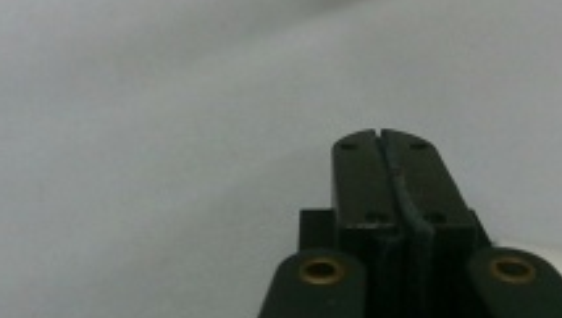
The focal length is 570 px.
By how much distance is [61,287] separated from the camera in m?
0.115

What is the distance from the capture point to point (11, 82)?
142 millimetres

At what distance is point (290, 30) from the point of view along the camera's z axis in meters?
0.138

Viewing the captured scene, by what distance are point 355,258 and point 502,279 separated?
0.018m

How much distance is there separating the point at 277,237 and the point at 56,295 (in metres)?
0.044

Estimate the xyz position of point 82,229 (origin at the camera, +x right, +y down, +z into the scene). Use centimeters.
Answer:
(-4.0, 1.4, 12.1)

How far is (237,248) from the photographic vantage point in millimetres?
114

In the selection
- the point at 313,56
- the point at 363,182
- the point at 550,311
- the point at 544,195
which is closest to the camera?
the point at 550,311

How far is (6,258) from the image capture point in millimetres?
120

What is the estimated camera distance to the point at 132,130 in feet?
0.429

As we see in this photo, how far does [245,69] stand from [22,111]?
5.3 centimetres

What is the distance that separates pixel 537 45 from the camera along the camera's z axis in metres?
0.127

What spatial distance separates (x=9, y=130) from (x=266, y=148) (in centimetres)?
6.0

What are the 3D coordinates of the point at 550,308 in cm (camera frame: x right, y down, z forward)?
(3.0, 1.6, 6.1)

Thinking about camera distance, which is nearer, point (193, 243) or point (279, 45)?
point (193, 243)

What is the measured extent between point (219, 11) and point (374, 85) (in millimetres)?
45

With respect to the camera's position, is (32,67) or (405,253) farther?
(32,67)

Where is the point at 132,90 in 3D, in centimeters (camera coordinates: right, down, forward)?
(-3.4, -1.6, 13.6)

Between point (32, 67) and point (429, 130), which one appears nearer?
point (429, 130)

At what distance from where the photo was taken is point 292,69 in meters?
0.133

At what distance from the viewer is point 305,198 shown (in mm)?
117

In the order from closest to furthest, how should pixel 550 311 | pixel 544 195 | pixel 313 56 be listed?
pixel 550 311, pixel 544 195, pixel 313 56
